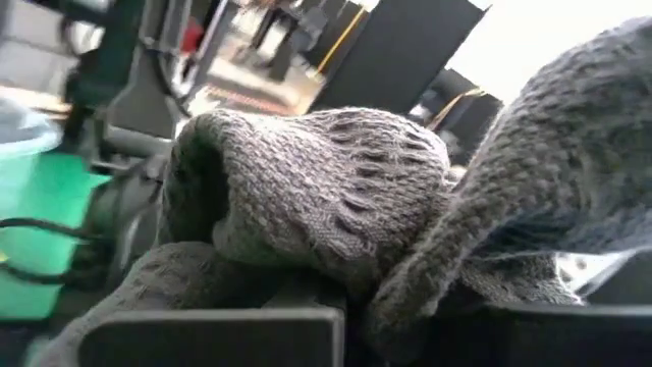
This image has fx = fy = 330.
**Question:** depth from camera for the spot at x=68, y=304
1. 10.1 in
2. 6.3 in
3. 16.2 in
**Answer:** 1. 10.1 in

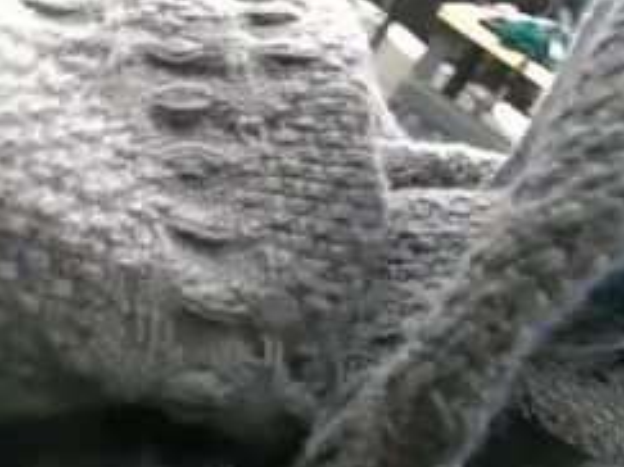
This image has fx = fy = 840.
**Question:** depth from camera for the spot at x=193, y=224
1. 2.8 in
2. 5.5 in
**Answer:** 1. 2.8 in

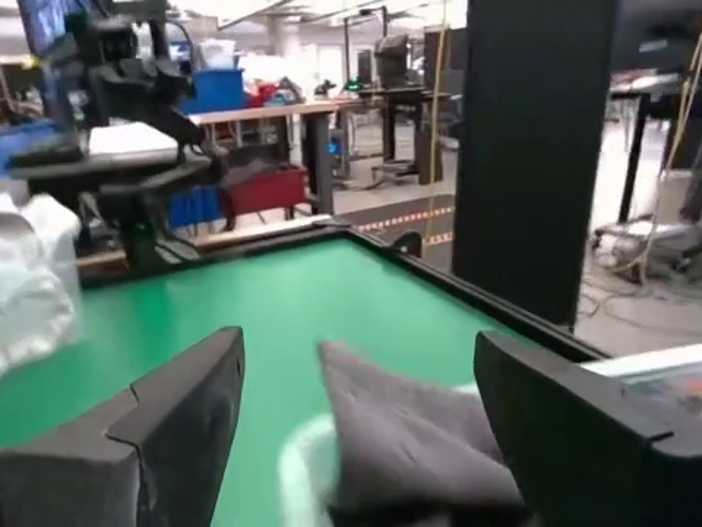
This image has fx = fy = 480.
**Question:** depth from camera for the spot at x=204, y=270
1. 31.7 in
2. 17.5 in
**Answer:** 1. 31.7 in

